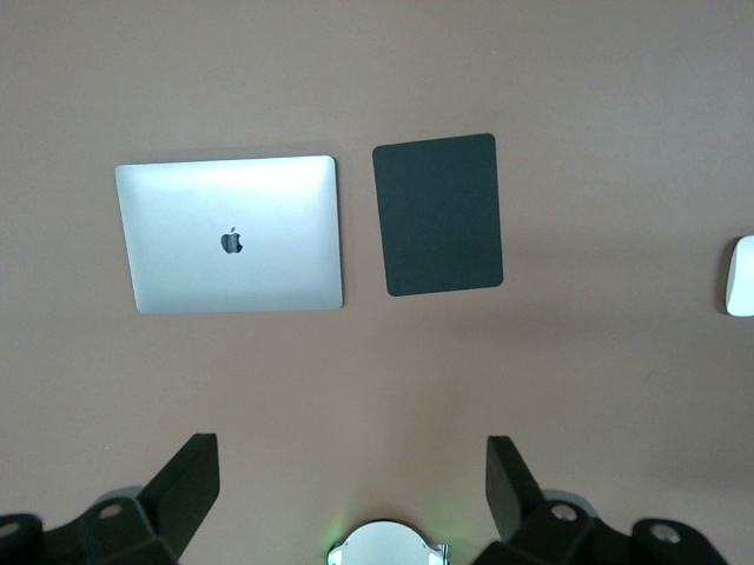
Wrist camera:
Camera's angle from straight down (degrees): 12
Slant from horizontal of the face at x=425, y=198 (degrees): 0
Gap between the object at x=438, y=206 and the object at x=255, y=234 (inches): 2
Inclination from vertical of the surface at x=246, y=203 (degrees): 89
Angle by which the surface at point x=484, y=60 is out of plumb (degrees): 90
